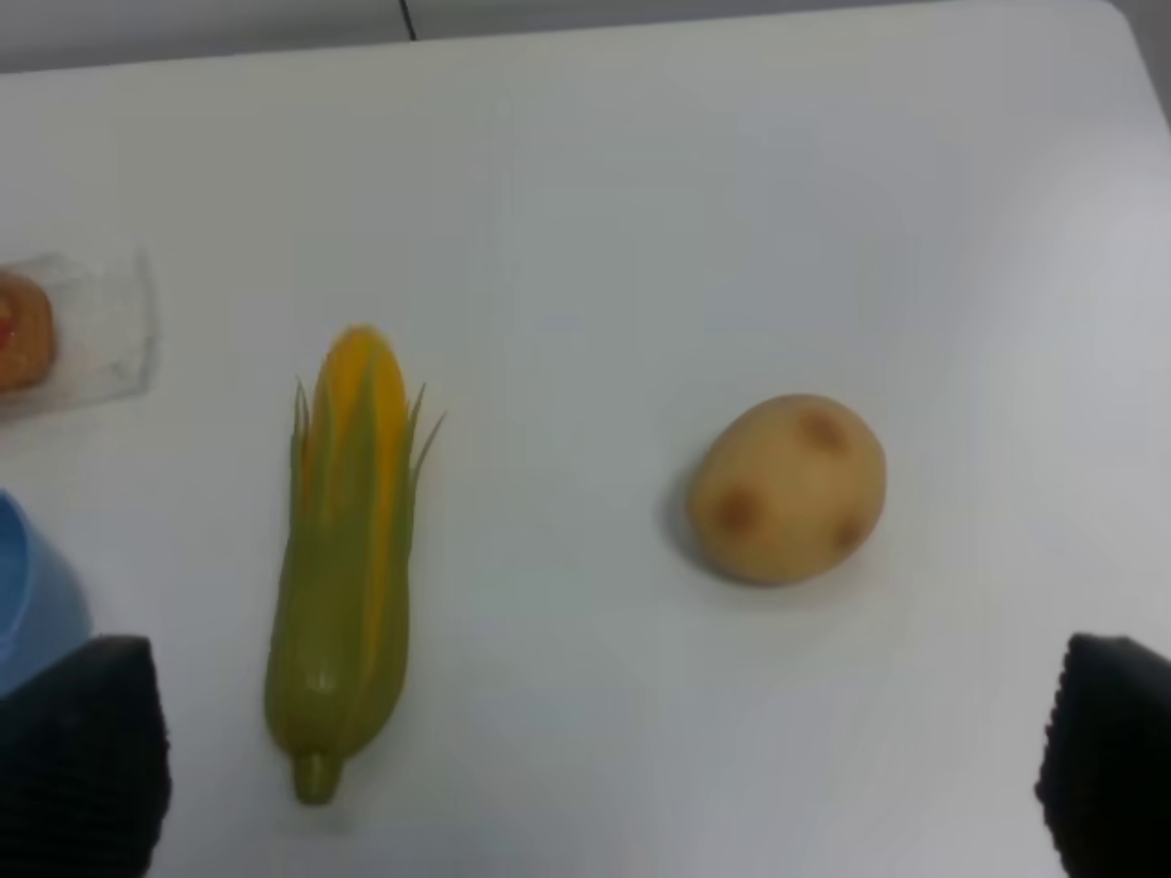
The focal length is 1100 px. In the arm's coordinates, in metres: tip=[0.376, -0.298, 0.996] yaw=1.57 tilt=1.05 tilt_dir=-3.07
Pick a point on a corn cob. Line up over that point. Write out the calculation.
Corn cob: at (343, 549)
Where the gripper would land: below the image
Gap right in the image: about -0.120 m
Gap up in the image: about 0.167 m
Image right, in the arm's axes = (cos(yaw), sin(yaw)) = (cos(1.57), sin(1.57)) = (0.001, 1.000)
Image up, in the arm's axes = (-sin(yaw), cos(yaw)) = (-1.000, 0.001)
Move = gap right * image right + gap up * image up = -0.120 * (0.001, 1.000) + 0.167 * (-1.000, 0.001) = (-0.167, -0.120) m
Target = tip + move = (0.376, -0.298) + (-0.167, -0.120) = (0.209, -0.418) m
Distance to move = sqrt((-0.167)^2 + (-0.120)^2) = 0.206 m
Lined up before moving (within 0.02 m)? 0.206 >= 0.02, so no
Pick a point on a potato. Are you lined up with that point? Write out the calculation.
Potato: at (785, 487)
Where the gripper would land: below the image
Gap right in the image: about 0.041 m
Gap up in the image: about 0.175 m
Image right, in the arm's axes = (cos(yaw), sin(yaw)) = (cos(1.57), sin(1.57)) = (0.001, 1.000)
Image up, in the arm's axes = (-sin(yaw), cos(yaw)) = (-1.000, 0.001)
Move = gap right * image right + gap up * image up = 0.041 * (0.001, 1.000) + 0.175 * (-1.000, 0.001) = (-0.175, 0.041) m
Target = tip + move = (0.376, -0.298) + (-0.175, 0.041) = (0.201, -0.257) m
Distance to move = sqrt((-0.175)^2 + 0.041^2) = 0.180 m
Lined up (within 0.02 m)? 0.180 >= 0.02, so no
